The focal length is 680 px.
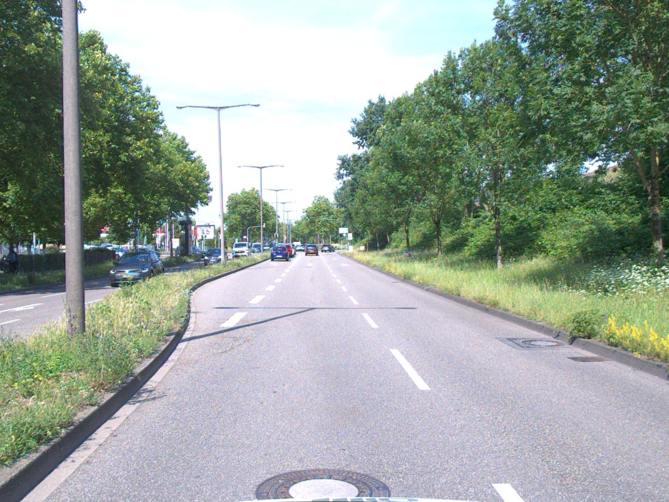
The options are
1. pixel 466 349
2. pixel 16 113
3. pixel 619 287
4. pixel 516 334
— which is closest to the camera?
pixel 466 349

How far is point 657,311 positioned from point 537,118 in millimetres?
6200

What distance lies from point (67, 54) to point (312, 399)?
5155 mm

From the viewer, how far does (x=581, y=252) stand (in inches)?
1024

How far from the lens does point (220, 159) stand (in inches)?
1681

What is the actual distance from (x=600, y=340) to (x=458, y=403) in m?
4.75

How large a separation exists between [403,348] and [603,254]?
15885mm

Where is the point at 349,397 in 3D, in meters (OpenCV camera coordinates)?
(0.15, 1.42, 6.89)

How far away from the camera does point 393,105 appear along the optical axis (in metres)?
45.6

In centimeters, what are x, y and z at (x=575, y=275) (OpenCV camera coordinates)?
(717, 69, 2013)

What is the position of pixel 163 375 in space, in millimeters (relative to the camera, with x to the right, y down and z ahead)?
(-2053, 1421, 8095)

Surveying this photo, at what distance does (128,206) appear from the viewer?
173 ft

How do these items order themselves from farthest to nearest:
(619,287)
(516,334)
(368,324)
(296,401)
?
1. (619,287)
2. (368,324)
3. (516,334)
4. (296,401)

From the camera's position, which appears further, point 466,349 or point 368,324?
point 368,324

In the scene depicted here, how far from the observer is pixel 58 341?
8.26m

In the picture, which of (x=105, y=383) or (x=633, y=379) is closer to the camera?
(x=105, y=383)

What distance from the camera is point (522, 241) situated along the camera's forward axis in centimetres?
3477

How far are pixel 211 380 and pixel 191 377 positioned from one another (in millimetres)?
332

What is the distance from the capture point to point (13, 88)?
25.7 meters

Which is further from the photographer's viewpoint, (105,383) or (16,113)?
(16,113)

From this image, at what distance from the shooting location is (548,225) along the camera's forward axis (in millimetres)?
36452

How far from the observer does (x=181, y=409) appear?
20.8 ft

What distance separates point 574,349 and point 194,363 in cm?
583
